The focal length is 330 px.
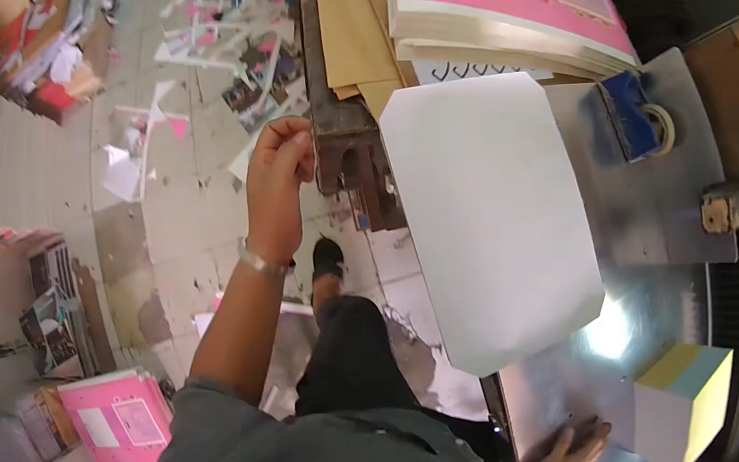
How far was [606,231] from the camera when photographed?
1.932 feet

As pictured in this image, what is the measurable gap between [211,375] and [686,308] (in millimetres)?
1002

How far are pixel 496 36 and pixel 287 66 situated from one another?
0.939 m

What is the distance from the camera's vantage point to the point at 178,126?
3.521 feet

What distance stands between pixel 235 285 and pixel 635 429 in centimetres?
71.4

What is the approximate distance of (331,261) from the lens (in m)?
1.147

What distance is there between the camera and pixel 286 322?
1.117 meters

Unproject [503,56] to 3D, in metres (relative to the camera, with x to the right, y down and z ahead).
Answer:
(0.230, -0.307, 0.491)

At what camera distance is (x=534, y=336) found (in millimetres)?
350

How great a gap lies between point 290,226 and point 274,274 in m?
0.053

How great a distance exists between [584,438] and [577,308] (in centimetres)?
24.3

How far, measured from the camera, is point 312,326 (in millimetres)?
1119

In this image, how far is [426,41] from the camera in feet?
1.510

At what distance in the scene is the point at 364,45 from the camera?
50.7cm

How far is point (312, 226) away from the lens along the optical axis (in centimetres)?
115.2

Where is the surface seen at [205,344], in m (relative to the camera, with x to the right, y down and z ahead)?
(-0.180, 0.123, 0.316)

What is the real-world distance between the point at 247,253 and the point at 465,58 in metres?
0.450

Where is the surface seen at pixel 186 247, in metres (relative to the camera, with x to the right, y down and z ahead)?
(-0.670, 0.063, 1.086)
